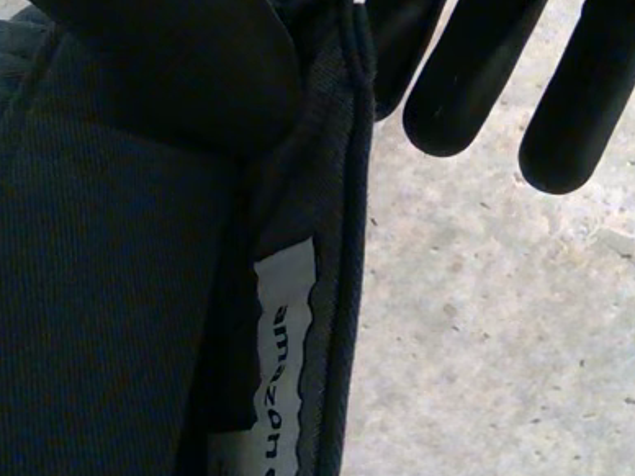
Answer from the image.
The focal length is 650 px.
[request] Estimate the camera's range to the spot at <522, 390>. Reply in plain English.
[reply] Maybe 67.5 centimetres.
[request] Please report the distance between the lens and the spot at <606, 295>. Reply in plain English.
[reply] Maybe 66.5 centimetres.
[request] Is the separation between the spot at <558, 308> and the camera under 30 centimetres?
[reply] no
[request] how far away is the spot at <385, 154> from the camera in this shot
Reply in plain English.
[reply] Approximately 74.1 centimetres.
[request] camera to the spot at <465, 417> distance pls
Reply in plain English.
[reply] The camera is 68.5 centimetres from the spot at <465, 417>.
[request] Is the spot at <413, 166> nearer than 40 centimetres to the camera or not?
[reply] no
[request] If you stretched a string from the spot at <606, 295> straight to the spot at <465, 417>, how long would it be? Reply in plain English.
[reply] About 19.5 centimetres.
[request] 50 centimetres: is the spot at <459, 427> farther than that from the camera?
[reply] yes
